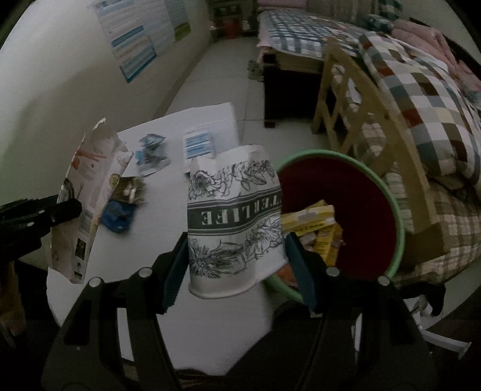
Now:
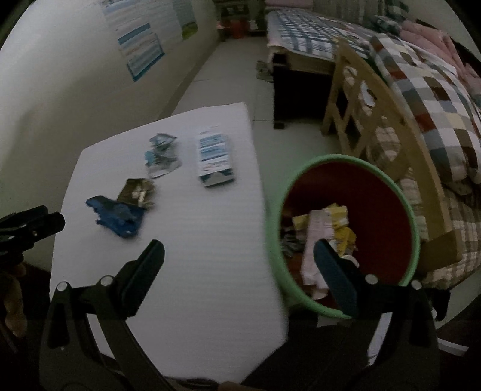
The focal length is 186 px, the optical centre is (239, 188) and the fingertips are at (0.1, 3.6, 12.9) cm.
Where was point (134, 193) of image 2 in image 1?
[125, 191]
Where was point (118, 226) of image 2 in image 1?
[110, 222]
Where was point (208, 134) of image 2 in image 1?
[195, 133]
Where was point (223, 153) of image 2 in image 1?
[207, 151]
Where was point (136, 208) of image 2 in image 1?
[127, 205]
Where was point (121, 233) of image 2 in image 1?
[114, 229]
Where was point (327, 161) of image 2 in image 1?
[308, 156]
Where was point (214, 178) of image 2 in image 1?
[199, 174]
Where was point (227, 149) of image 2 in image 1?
[212, 147]
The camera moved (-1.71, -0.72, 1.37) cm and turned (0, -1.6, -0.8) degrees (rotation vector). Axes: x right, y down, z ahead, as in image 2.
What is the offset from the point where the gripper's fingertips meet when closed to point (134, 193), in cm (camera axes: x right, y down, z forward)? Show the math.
Match in image 1: (125, 191)
Lens distortion: too large to triangulate
Depth ≈ 28.6 cm
Right of the camera ≈ -18.2 cm
Down from the camera ≈ 0.8 cm
Offset = (right, down, depth) - fingertips = (-18.2, 0.8, 28.6) - (0.1, 3.6, 12.9) = (-18.3, -2.8, 15.7) cm
Would the fingertips close on that exact spot? no
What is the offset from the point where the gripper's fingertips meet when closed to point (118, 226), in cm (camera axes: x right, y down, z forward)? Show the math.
Match in image 1: (110, 222)
Lens distortion: too large to triangulate
Depth ≈ 26.4 cm
Right of the camera ≈ -20.7 cm
Down from the camera ≈ 6.5 cm
Offset = (right, down, depth) - fingertips = (-20.7, 6.5, 26.4) - (0.1, 3.6, 12.9) = (-20.8, 2.9, 13.5) cm
Would the fingertips close on that exact spot? no
